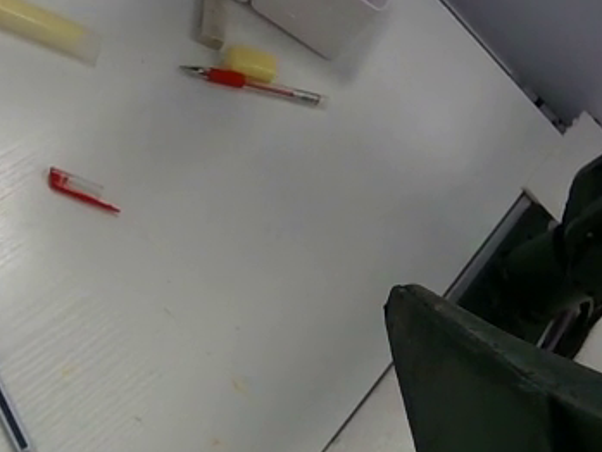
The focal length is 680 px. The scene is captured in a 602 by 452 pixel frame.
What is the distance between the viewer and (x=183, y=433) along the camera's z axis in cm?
38.6

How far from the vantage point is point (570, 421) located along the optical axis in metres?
0.081

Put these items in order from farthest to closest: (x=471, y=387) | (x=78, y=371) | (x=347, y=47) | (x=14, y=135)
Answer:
1. (x=347, y=47)
2. (x=14, y=135)
3. (x=78, y=371)
4. (x=471, y=387)

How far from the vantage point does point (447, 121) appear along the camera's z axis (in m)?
0.661

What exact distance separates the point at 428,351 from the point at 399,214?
444 millimetres

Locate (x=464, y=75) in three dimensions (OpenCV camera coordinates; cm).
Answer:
(16.5, -15.5, 71.5)

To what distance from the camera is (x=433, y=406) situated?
12.7 cm

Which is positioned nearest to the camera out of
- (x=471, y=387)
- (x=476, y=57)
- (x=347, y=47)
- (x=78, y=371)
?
(x=471, y=387)

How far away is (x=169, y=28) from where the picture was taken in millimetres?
522

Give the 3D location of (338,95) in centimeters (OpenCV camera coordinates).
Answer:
(3.2, -11.3, 59.4)

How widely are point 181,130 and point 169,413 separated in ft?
0.667

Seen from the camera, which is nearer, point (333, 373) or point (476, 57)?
point (333, 373)

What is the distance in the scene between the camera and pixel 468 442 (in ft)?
0.362

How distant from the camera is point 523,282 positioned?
563mm

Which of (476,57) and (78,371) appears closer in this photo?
(78,371)

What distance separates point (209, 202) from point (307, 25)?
0.671 feet

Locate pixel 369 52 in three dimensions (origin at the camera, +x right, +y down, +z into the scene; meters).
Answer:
(0.063, -0.163, 0.646)

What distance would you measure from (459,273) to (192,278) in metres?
0.244

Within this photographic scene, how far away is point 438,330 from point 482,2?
2.461ft

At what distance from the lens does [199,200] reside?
0.464 metres

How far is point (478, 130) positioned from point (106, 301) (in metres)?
0.430

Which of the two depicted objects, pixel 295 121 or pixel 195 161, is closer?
pixel 195 161

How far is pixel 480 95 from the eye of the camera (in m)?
0.712
